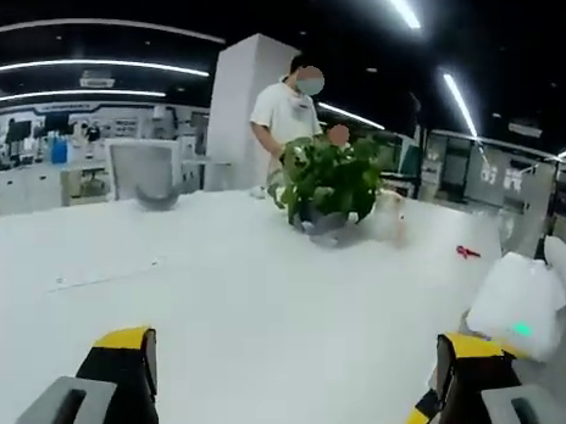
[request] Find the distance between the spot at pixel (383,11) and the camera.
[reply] 2.00 metres.
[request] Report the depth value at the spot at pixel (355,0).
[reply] 1.93 metres.
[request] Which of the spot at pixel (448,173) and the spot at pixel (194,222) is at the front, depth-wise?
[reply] The spot at pixel (194,222).
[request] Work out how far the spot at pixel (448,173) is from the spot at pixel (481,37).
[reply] 3.65 metres.
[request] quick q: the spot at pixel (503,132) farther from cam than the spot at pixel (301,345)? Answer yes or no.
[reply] Yes.
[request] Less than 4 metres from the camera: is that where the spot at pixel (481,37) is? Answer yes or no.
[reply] Yes.
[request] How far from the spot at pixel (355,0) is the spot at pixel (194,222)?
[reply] 2.73 metres.
